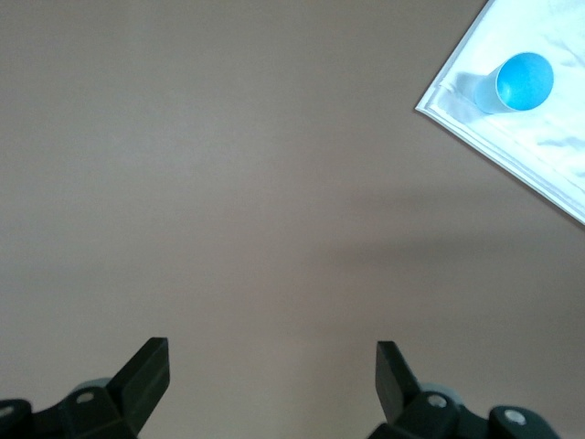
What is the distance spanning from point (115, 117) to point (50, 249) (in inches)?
9.80

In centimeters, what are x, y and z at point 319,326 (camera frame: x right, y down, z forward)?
(4.0, 17.3, 59.3)

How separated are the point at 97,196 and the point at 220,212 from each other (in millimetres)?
205

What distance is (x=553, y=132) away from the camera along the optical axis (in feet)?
1.817

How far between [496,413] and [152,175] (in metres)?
0.557

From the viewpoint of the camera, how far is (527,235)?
0.569 metres

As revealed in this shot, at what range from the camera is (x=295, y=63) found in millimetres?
538

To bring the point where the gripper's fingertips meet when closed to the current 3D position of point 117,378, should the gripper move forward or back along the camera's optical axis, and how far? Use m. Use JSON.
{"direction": "back", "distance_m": 0.046}

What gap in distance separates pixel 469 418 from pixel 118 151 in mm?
593

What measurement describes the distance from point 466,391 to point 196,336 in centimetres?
47.9

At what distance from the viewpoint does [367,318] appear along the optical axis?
0.591m

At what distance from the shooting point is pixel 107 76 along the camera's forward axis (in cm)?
54.5

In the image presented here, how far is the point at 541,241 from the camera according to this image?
0.570m

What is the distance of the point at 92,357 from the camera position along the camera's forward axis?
0.618 meters

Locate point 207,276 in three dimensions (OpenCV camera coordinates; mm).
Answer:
(-147, 88, 588)

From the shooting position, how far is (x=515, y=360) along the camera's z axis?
1.984 ft

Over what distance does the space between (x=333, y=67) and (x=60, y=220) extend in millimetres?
506

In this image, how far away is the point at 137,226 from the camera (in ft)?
1.906

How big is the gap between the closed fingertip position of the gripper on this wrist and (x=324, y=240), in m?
0.418

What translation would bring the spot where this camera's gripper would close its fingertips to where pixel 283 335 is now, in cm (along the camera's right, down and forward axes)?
(-0.9, 12.6, 43.1)

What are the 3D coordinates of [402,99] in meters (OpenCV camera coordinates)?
(0.165, -0.191, 0.542)

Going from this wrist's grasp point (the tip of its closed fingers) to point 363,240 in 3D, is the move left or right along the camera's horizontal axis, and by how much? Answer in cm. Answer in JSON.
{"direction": "right", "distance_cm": 12.1}
